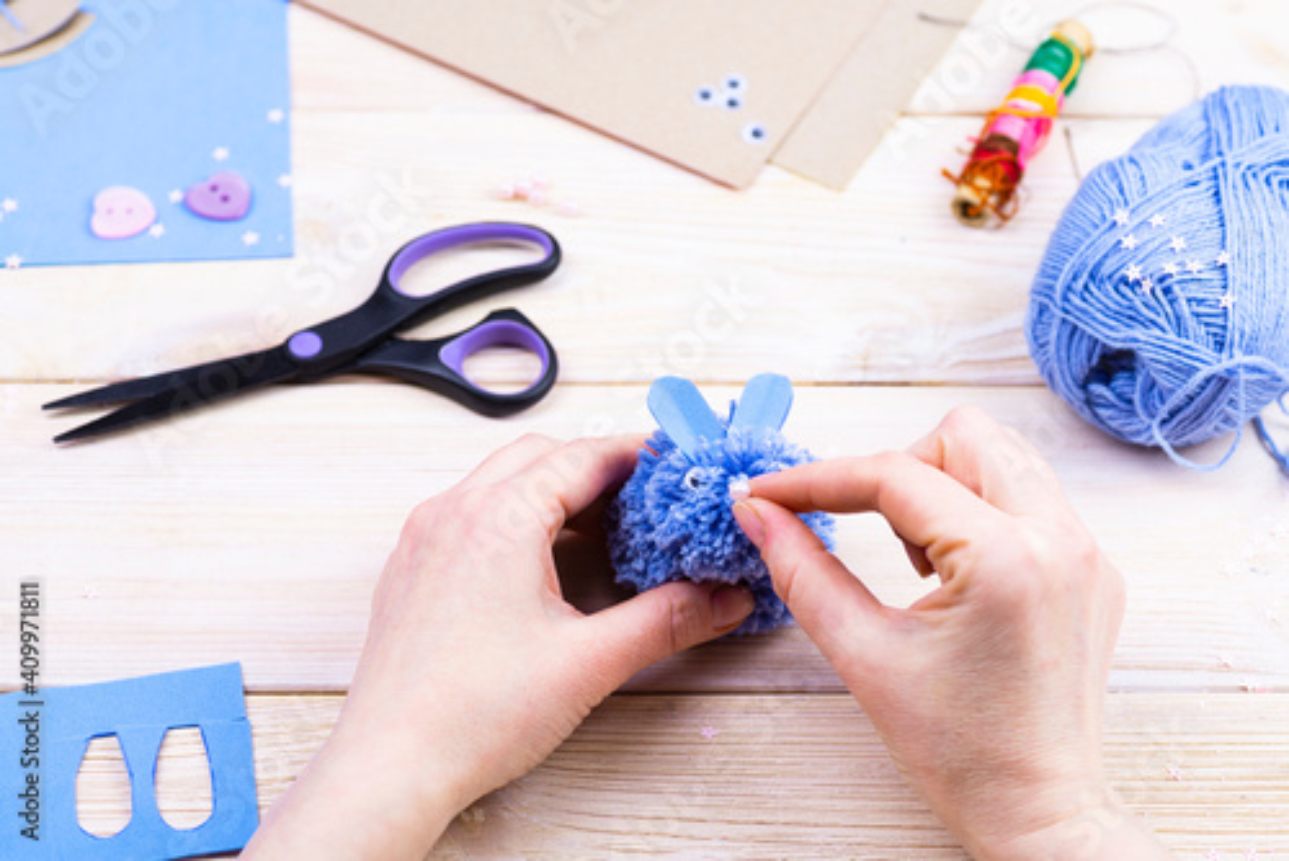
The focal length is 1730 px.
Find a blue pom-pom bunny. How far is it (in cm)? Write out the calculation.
Location: (699, 493)
Edge pixels: (684, 578), (754, 377)
Size in the image = √((754 − 684)² + (578 − 377)²) = 213 px
Real size ≈ 6.9 cm
Depth = focal length × real size ÷ size in the image = 1730 × 6.9 ÷ 213 = 56.0 cm
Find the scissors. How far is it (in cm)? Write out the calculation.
Location: (364, 341)
Edge pixels: (45, 408), (555, 264)
Size in the image = √((555 − 45)² + (408 − 264)²) = 530 px
Real size ≈ 19.7 cm
Depth = focal length × real size ÷ size in the image = 1730 × 19.7 ÷ 530 = 64.3 cm
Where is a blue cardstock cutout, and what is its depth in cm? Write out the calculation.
Location: (684, 413)
Edge pixels: (656, 380), (705, 439)
Size in the image = √((705 − 656)² + (439 − 380)²) = 77 px
Real size ≈ 2.5 cm
Depth = focal length × real size ÷ size in the image = 1730 × 2.5 ÷ 77 = 56.2 cm
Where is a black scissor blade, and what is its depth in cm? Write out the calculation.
Location: (192, 395)
Edge pixels: (55, 442), (290, 362)
Size in the image = √((290 − 55)² + (442 − 362)²) = 248 px
Real size ≈ 9.1 cm
Depth = focal length × real size ÷ size in the image = 1730 × 9.1 ÷ 248 = 63.5 cm
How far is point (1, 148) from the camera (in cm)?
69.7
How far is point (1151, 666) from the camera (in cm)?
60.8
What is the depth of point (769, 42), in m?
0.743
